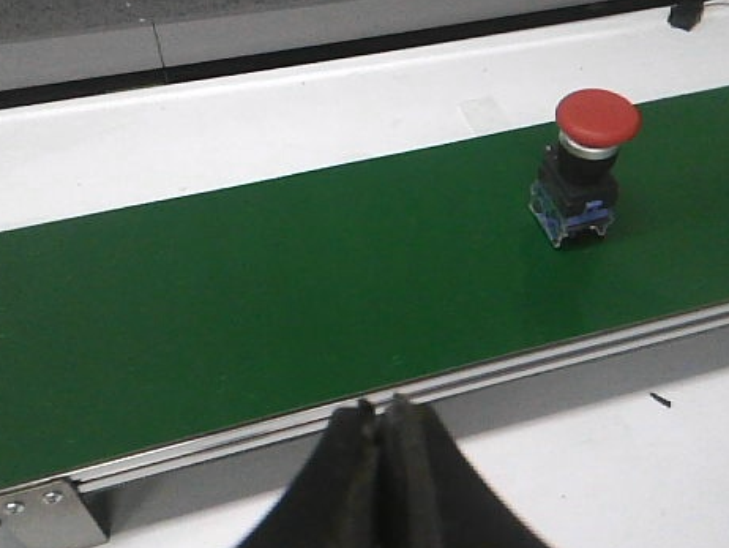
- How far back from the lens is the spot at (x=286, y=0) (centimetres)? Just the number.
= 56.5
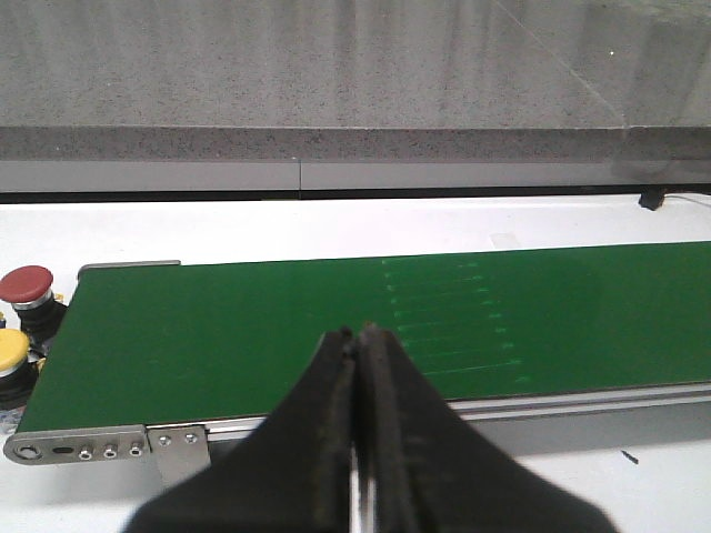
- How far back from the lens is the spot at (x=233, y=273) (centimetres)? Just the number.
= 43.9
